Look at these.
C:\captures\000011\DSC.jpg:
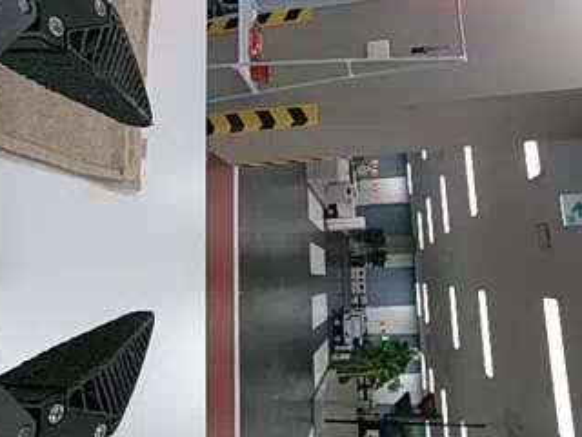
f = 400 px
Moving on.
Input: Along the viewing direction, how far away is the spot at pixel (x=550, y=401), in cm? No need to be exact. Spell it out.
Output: three hundred seventy-eight centimetres
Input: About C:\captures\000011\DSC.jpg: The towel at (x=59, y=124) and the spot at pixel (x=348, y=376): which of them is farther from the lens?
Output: the spot at pixel (x=348, y=376)
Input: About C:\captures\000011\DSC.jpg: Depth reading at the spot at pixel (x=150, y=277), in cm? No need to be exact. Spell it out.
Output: forty-nine centimetres
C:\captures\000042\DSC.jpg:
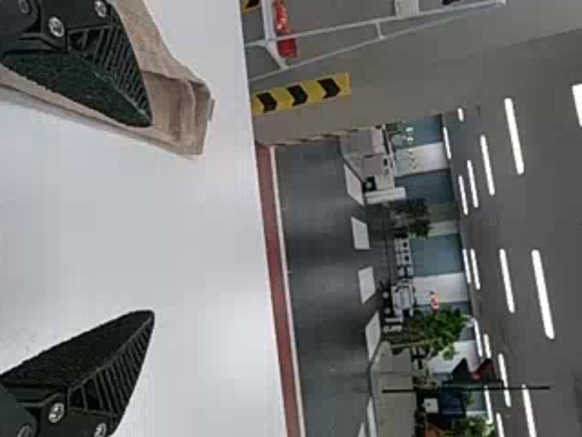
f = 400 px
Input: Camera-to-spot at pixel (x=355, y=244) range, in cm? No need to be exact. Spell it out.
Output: six hundred eighty-six centimetres
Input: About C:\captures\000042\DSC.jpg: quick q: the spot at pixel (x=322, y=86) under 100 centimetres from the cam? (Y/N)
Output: N
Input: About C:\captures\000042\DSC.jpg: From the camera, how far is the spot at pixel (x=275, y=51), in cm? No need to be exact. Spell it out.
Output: two hundred four centimetres
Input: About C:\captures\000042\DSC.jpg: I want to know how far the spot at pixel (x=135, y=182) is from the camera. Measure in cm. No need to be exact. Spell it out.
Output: thirty-seven centimetres
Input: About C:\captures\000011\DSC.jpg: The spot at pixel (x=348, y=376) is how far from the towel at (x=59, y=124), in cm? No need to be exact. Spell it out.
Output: eight hundred ninety centimetres
